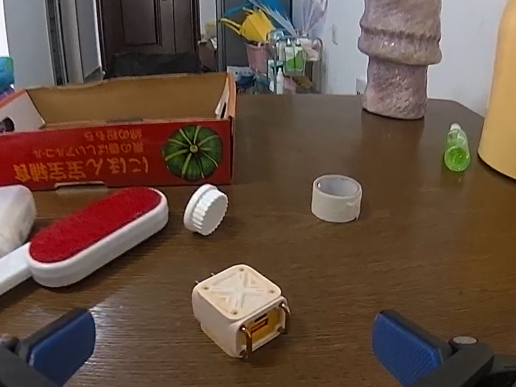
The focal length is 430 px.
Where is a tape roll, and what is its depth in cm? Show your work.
Pixel: (336, 198)
Edges: (312, 197), (361, 200)
Apparent size = √((361 - 312)² + (200 - 197)²) = 49 px
Physical size ≈ 4.4 cm
Depth = focal length × physical size / apparent size = 430 × 4.4 / 49 = 38.6 cm
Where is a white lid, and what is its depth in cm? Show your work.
Pixel: (204, 209)
Edges: (193, 232), (218, 189)
Apparent size = √((218 - 193)² + (232 - 189)²) = 50 px
Physical size ≈ 4.0 cm
Depth = focal length × physical size / apparent size = 430 × 4.0 / 50 = 34.4 cm
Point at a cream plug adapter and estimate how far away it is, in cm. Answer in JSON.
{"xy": [238, 309], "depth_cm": 23.2}
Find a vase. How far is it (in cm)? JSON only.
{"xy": [400, 44], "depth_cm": 56.7}
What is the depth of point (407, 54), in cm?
57.0
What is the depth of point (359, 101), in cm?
71.6
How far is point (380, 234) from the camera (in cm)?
35.3
